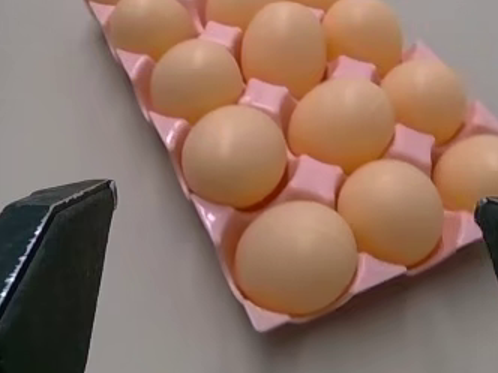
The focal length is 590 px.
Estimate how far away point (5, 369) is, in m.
0.058
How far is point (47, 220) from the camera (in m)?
0.073
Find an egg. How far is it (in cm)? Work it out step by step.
Position in the image: (296, 256)
Edges: (244, 232), (349, 284)
Size in the image = √((349 - 244)² + (284 - 232)²) = 117 px
Physical size ≈ 4.0 cm
Distance = focal length · physical size / size in the image = 590 · 4.0 / 117 = 20.2 cm
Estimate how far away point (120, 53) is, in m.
0.279
